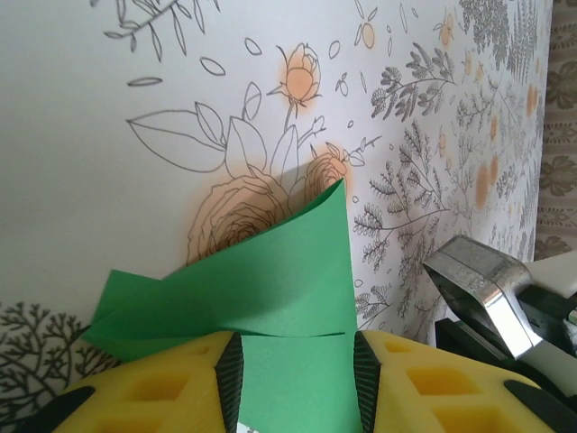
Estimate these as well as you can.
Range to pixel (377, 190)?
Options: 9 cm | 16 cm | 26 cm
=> 16 cm
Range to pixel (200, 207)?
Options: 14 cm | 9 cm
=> 9 cm
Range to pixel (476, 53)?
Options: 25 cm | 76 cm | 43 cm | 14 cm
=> 25 cm
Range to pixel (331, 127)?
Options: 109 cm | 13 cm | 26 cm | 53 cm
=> 13 cm
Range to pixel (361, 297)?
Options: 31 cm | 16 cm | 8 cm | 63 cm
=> 16 cm
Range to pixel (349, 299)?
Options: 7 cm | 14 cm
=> 14 cm
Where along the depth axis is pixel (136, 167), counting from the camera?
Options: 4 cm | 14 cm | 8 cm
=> 8 cm
